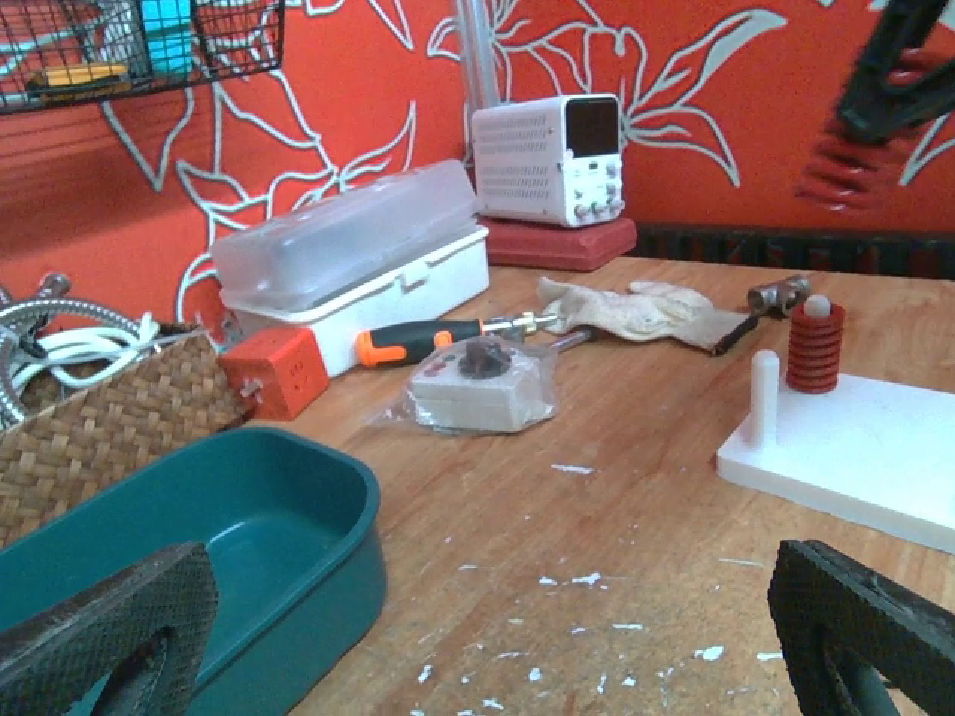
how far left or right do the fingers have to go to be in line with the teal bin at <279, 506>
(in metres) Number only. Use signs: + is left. 0.133
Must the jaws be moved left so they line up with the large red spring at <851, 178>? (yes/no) no
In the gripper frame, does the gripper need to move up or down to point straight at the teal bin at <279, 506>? down
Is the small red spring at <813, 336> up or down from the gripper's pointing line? down
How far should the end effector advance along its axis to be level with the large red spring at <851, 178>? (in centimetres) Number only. 12.0
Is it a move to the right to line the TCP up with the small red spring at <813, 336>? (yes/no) yes
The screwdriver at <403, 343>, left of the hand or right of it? left
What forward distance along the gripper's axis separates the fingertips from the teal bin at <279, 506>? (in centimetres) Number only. 21.5
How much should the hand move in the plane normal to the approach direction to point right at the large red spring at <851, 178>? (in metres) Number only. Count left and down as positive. -0.114, -0.046
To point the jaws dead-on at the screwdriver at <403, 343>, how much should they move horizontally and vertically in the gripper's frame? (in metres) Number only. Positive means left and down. 0.081, 0.138
